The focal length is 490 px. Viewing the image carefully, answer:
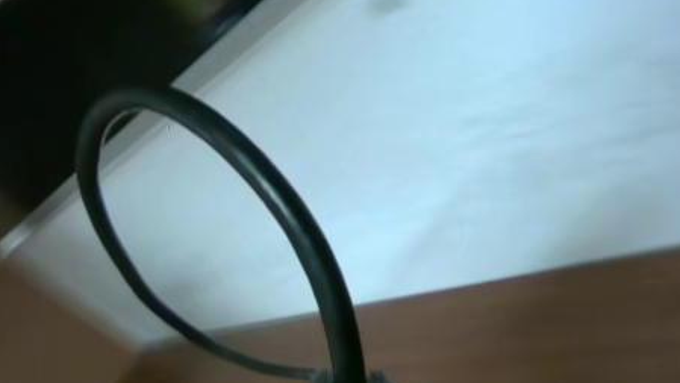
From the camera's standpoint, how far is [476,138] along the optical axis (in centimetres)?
45.3

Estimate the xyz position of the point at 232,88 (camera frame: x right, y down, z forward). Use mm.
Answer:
(-109, -105, 511)

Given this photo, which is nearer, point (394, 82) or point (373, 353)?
point (394, 82)

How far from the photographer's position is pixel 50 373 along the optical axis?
1.050 metres

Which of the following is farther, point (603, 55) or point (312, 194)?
point (312, 194)

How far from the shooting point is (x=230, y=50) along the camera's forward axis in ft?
1.586

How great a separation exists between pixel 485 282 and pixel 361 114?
251 millimetres

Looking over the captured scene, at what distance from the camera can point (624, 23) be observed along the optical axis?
34.7 centimetres

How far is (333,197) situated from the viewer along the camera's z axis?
0.573 meters

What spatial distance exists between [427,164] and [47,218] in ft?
2.292

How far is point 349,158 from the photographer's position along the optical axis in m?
0.522

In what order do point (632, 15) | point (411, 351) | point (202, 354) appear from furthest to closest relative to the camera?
1. point (202, 354)
2. point (411, 351)
3. point (632, 15)

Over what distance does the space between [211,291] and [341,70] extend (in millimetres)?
531

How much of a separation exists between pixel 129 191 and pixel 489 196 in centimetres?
50.6

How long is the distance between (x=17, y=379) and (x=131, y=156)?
0.676 meters

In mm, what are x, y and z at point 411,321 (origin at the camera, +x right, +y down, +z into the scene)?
(89, 163, 604)

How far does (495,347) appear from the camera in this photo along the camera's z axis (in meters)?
0.491

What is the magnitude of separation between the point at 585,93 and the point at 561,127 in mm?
37

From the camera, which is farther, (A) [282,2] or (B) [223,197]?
(B) [223,197]

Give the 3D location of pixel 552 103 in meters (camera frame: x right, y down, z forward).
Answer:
(0.176, -0.073, 0.405)

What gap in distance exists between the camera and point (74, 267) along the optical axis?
0.952 metres

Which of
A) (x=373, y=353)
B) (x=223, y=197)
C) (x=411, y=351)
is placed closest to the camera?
(x=411, y=351)

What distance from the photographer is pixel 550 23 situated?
0.364m
